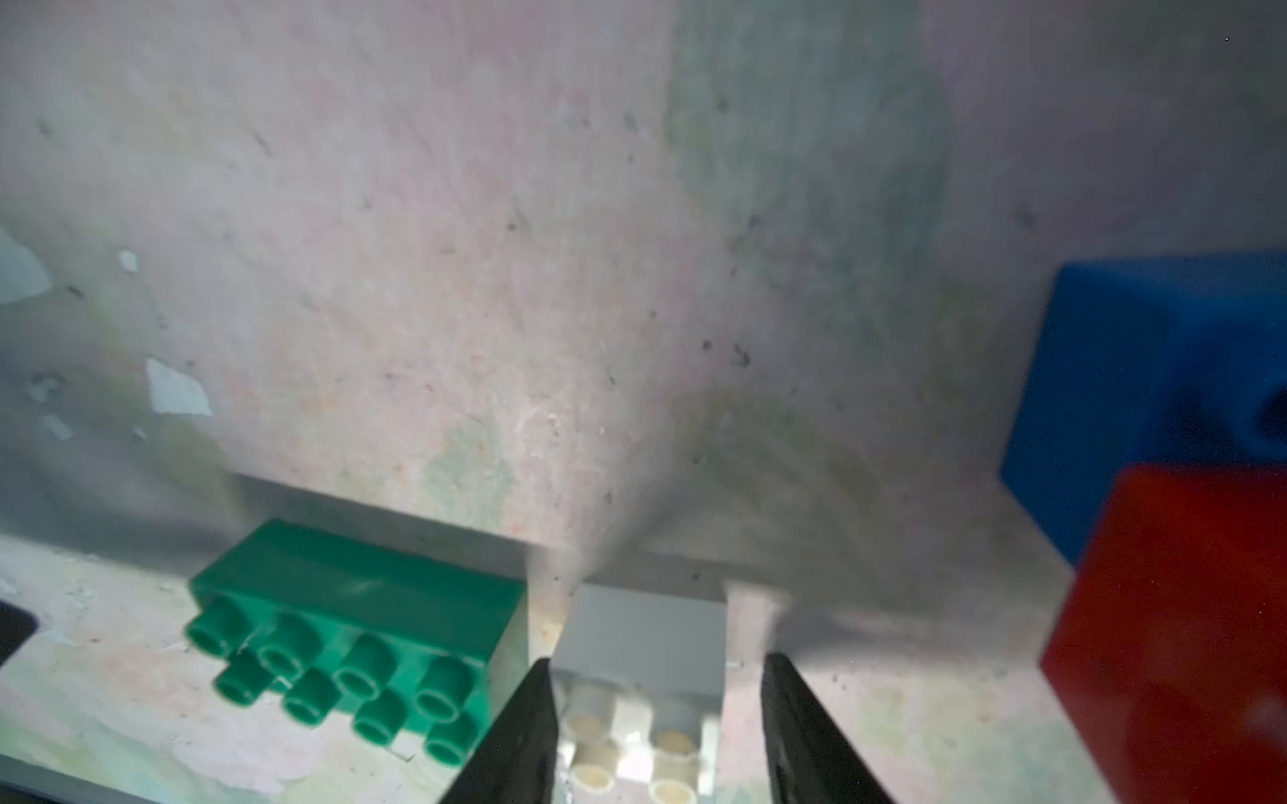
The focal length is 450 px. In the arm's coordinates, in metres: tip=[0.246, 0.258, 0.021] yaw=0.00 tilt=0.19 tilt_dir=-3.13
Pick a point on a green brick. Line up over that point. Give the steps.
Green brick: at (382, 634)
Going straight down, the gripper lands at: (648, 668)
Gap right in the image ~ -0.051 m
Gap up in the image ~ 0.012 m
Image right, in the arm's axes = (cos(yaw), sin(yaw)) = (cos(0.00), sin(0.00)) = (1.000, 0.000)
Image up, in the arm's axes = (-sin(yaw), cos(yaw)) = (0.000, 1.000)
Move = gap right * image right + gap up * image up = -0.051 * (1.000, 0.000) + 0.012 * (0.000, 1.000) = (-0.051, 0.012) m
Goal = tip + move = (0.246, 0.258) + (-0.051, 0.012) = (0.195, 0.270) m
Distance to move = sqrt((-0.051)**2 + 0.012**2) = 0.052 m
Lined up already (within 0.02 m)? 0.052 >= 0.02, so no
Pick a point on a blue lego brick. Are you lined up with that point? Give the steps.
Blue lego brick: at (1159, 361)
Going straight down, the gripper lands at: (648, 668)
Gap right in the image ~ 0.053 m
Gap up in the image ~ 0.072 m
Image right, in the arm's axes = (cos(yaw), sin(yaw)) = (cos(0.00), sin(0.00)) = (1.000, 0.000)
Image up, in the arm's axes = (-sin(yaw), cos(yaw)) = (0.000, 1.000)
Move = gap right * image right + gap up * image up = 0.053 * (1.000, 0.000) + 0.072 * (0.000, 1.000) = (0.053, 0.072) m
Goal = tip + move = (0.246, 0.258) + (0.053, 0.072) = (0.299, 0.330) m
Distance to move = sqrt(0.053**2 + 0.072**2) = 0.089 m
Lined up (within 0.02 m)? 0.089 >= 0.02, so no
